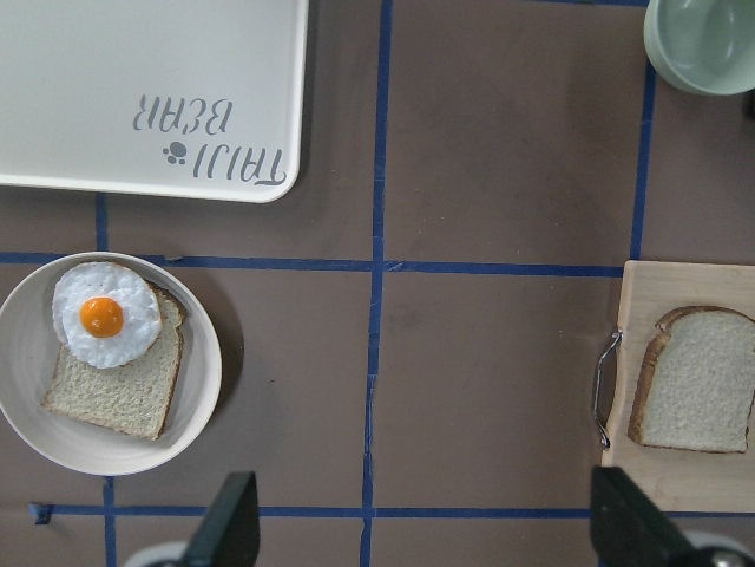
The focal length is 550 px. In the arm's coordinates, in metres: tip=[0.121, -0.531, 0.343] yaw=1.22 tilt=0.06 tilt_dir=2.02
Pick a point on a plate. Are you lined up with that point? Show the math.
Plate: pixel (85, 448)
Going straight down, the gripper lands at: (378, 321)
Offset right in the image ≈ -0.266 m
Offset up in the image ≈ -0.108 m
Image right, in the arm's axes = (cos(yaw), sin(yaw)) = (cos(1.22), sin(1.22)) = (0.344, 0.939)
Image up, in the arm's axes = (-sin(yaw), cos(yaw)) = (-0.939, 0.344)
Move = offset right × image right + offset up × image up = -0.266 × (0.344, 0.939) + (-0.108) × (-0.939, 0.344) = (0.010, -0.287) m
Target = tip + move = (0.121, -0.531) + (0.010, -0.287) = (0.131, -0.818) m
Distance to move = √(0.010² + (-0.287)²) = 0.287 m
Lined up (within 0.02 m)? 0.287 ≥ 0.02, so no
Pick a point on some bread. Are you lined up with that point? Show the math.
Bread: pixel (696, 386)
Going straight down, the gripper lands at: (378, 321)
Offset right in the image ≈ 0.287 m
Offset up in the image ≈ -0.064 m
Image right, in the arm's axes = (cos(yaw), sin(yaw)) = (cos(1.22), sin(1.22)) = (0.344, 0.939)
Image up, in the arm's axes = (-sin(yaw), cos(yaw)) = (-0.939, 0.344)
Move = offset right × image right + offset up × image up = 0.287 × (0.344, 0.939) + (-0.064) × (-0.939, 0.344) = (0.159, 0.247) m
Target = tip + move = (0.121, -0.531) + (0.159, 0.247) = (0.280, -0.284) m
Distance to move = √(0.159² + 0.247²) = 0.294 m
Lined up (within 0.02 m)? 0.294 ≥ 0.02, so no
